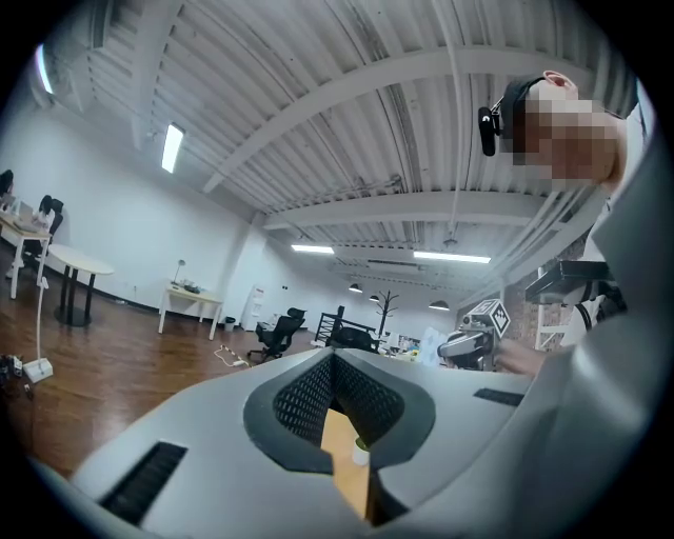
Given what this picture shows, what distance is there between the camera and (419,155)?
139.1 cm

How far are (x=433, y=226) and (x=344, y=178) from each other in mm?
1800

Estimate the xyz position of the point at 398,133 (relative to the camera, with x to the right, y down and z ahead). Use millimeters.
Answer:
(656, -1291, 1232)

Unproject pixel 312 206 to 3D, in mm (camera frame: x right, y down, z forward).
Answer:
(-388, -1111, 2975)

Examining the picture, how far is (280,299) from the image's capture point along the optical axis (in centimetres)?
488.2

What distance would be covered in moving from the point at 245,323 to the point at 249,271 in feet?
4.459

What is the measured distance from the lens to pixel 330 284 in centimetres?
562.2

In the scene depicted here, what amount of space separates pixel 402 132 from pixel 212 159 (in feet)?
9.856

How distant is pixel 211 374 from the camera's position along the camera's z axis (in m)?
1.458

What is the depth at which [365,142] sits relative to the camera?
1462 millimetres

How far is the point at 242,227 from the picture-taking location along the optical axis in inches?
140.94

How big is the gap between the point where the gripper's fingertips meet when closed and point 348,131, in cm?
192.6

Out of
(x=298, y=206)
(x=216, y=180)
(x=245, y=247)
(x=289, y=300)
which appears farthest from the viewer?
(x=289, y=300)

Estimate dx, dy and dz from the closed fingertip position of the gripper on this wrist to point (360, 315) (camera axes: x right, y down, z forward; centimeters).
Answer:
(97.5, 173.2, 515.8)

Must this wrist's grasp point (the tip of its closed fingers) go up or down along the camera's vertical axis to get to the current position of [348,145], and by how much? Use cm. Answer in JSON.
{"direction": "up", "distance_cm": 140.2}

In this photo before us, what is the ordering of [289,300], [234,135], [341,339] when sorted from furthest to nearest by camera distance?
[289,300], [234,135], [341,339]

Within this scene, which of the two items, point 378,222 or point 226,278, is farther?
point 226,278

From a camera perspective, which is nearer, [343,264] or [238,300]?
[238,300]

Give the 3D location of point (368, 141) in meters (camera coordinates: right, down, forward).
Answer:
(0.388, -1.323, 1.441)

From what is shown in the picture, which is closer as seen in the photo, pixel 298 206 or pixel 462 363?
pixel 462 363

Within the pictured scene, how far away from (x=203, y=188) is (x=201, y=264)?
5.266ft

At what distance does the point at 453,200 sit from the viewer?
163.1 centimetres

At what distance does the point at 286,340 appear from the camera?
2473 mm

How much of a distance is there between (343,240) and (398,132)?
129.37 inches

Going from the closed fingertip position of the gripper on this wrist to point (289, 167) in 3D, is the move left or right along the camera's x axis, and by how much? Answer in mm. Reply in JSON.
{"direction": "left", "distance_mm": 657}

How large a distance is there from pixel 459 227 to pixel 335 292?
4.211 m

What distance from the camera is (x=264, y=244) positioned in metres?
4.215
